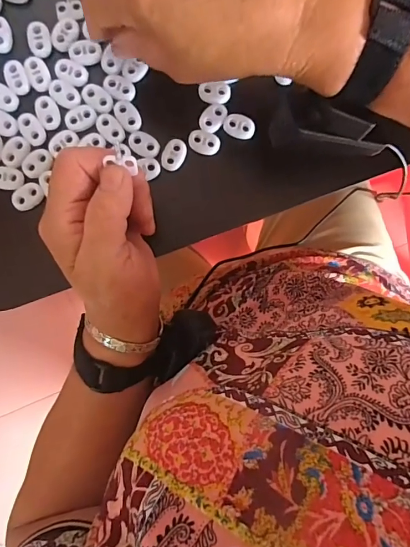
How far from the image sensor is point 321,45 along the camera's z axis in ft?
0.67

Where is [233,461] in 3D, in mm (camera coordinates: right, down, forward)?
(15, 101, 208)

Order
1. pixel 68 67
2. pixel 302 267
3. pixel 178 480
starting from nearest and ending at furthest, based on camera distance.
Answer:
pixel 178 480, pixel 68 67, pixel 302 267

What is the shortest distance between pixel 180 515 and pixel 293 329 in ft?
0.49

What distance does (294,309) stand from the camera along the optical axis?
31.9 cm

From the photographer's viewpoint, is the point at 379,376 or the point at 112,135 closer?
the point at 379,376

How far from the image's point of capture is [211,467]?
209 millimetres

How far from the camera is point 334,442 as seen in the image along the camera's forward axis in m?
0.20

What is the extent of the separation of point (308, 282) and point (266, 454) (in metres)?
0.18

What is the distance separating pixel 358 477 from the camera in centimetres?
18.1

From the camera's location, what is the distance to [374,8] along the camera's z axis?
19.8 centimetres

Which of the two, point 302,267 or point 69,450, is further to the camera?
point 302,267

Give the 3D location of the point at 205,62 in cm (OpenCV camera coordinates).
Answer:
(0.0, -11.2, 22.0)

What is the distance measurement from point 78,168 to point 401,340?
0.669 ft

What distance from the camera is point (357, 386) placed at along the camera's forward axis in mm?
216

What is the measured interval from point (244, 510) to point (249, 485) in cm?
1.2

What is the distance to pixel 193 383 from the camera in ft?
0.89

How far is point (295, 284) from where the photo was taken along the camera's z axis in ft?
1.16

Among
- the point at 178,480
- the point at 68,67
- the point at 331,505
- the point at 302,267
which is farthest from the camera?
the point at 302,267

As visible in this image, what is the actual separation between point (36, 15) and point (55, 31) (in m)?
0.02

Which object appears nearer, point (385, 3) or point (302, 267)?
point (385, 3)

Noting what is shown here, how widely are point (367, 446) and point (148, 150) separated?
0.24 m

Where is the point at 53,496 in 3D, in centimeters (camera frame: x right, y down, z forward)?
(-11.6, 17.0, 29.6)
